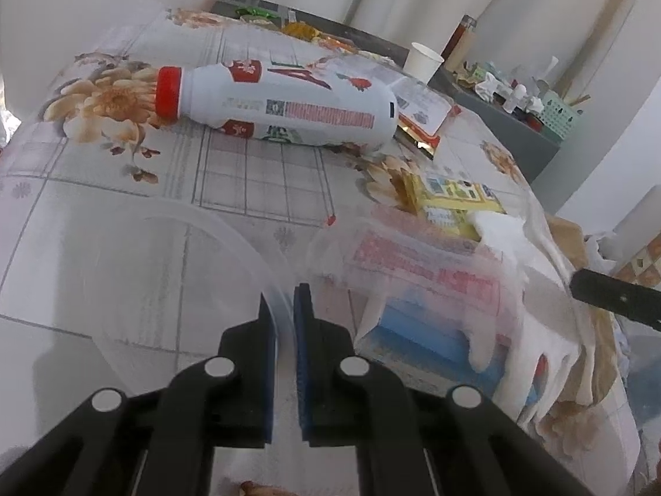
Prompt: From this camera angle, which side of the paper cup should you avoid searching to find the bottle seen at <322, 103>: right or left?
1: left 2: right
Response: 2

Prompt: Suppose the bottle seen at <322, 103> and the paper cup traded spots. Would the bottle seen at <322, 103> then be nearer the camera than the paper cup?
1: no 2: yes
Response: 1

Prompt: If the aim is to nudge the bottle seen at <322, 103> so it ends up further from the paper cup, should the gripper contact the bottle seen at <322, 103> on its right or left side from the camera's perspective?
1: right 2: left
Response: 1

Prompt: Comparing closeness to the camera, which of these claims is accurate: the bottle seen at <322, 103> is nearer or the paper cup is nearer?
1: the bottle is nearer 2: the paper cup is nearer
Response: 1

